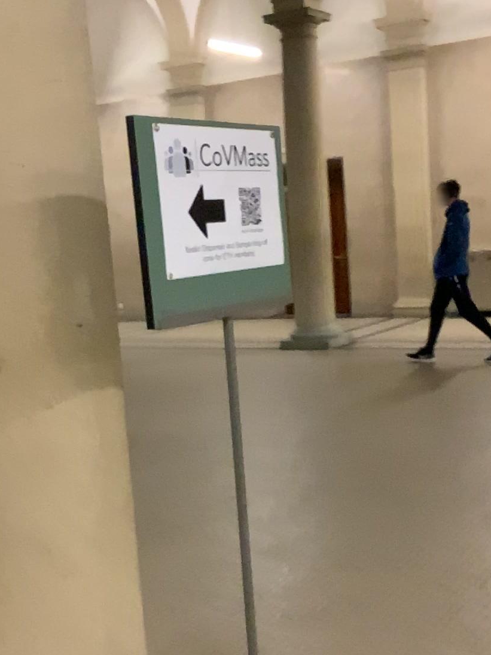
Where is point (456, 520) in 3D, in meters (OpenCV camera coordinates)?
(1.07, 0.97, 4.82)

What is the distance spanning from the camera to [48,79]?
2038 millimetres

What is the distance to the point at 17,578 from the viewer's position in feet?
6.75

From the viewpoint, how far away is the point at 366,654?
348cm

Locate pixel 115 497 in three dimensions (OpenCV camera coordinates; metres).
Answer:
(-0.30, 0.39, 2.21)

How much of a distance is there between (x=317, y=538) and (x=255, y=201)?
2.98m

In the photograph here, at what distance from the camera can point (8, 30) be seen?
6.48 feet

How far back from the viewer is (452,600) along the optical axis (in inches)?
154

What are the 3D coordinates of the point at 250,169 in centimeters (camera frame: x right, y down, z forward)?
(1, -34, 207)

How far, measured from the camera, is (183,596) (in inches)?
165

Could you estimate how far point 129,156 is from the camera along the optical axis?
1793 millimetres

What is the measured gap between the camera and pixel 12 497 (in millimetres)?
2041

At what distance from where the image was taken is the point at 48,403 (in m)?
2.06
